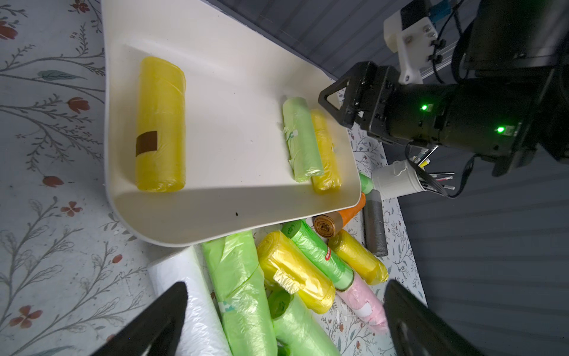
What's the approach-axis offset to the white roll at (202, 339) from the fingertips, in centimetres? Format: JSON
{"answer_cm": 3.4}
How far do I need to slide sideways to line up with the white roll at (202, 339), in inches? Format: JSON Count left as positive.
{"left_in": 2.8}
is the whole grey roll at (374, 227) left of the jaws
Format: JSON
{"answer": false}
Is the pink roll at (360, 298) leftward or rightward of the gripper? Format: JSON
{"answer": "right"}
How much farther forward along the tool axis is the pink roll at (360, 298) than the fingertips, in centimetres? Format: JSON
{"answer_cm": 15.1}
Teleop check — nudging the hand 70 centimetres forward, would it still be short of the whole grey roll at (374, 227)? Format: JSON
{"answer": false}
